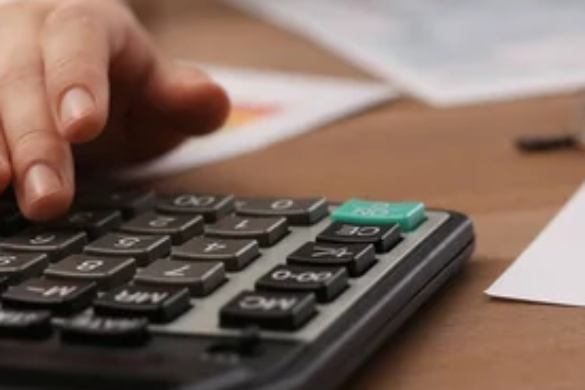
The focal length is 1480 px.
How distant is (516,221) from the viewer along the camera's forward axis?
49 centimetres

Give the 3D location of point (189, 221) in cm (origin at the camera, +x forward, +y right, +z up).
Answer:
(43, -3, -1)

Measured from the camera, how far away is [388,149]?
0.59 metres

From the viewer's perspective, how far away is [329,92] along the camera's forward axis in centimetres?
69

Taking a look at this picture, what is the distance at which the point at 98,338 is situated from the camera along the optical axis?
1.07ft

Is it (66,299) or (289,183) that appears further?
(289,183)

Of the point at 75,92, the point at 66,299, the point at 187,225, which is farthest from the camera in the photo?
the point at 75,92

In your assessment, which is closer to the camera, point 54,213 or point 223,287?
point 223,287

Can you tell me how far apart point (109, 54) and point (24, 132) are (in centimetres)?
6

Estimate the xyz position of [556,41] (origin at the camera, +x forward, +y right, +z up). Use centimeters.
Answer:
(77, 14, 8)

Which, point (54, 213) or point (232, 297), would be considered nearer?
point (232, 297)

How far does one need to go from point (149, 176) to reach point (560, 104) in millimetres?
191

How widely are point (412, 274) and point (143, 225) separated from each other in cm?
8

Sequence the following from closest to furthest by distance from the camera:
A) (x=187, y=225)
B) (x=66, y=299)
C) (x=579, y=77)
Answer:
1. (x=66, y=299)
2. (x=187, y=225)
3. (x=579, y=77)

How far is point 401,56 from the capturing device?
2.48 feet

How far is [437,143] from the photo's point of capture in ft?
1.95

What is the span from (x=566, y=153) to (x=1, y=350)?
1.00ft

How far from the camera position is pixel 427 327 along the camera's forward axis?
1.30ft

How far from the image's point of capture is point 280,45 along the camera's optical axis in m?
0.81

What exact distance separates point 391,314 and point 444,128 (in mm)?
257

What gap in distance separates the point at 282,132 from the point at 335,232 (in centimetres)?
22

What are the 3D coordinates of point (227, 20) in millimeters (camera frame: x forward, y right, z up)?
(890, -39, 105)

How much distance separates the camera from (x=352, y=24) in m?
0.85
